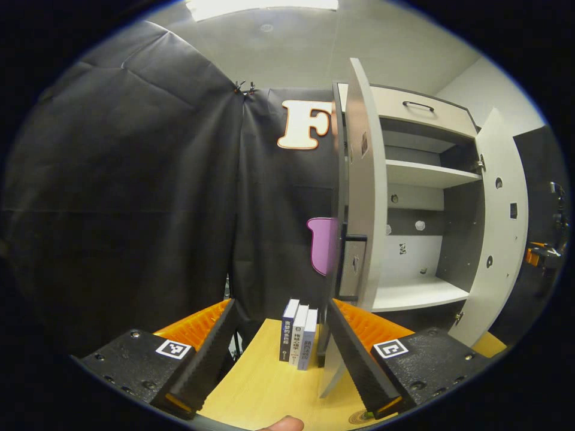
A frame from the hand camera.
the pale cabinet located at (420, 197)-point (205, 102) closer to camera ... point (205, 102)
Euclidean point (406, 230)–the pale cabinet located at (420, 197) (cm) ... 16.6
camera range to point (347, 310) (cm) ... 12.1
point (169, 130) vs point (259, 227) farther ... point (259, 227)
